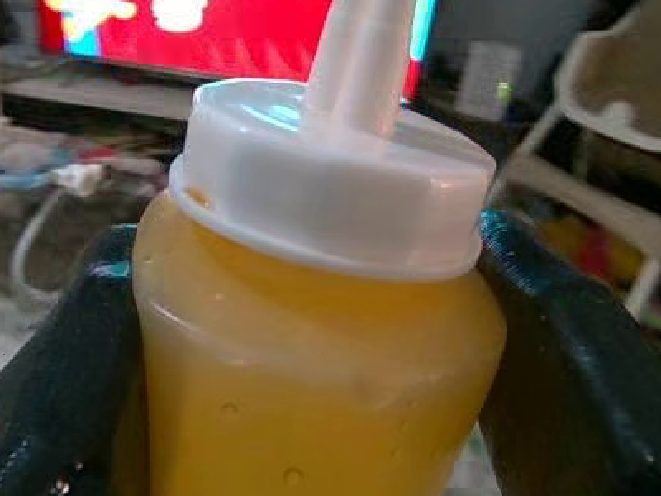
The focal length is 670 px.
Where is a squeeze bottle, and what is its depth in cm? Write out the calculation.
Location: (323, 323)
Endpoints: (134, 279), (472, 270)
Size in pixels = √((472 - 134)² + (279 - 270)²) = 338 px
Actual size ≈ 3.5 cm
Distance = focal length × actual size / size in pixels = 670 × 3.5 / 338 = 6.9 cm
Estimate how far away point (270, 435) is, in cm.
6.6
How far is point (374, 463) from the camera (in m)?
0.07
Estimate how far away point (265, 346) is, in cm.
6.3
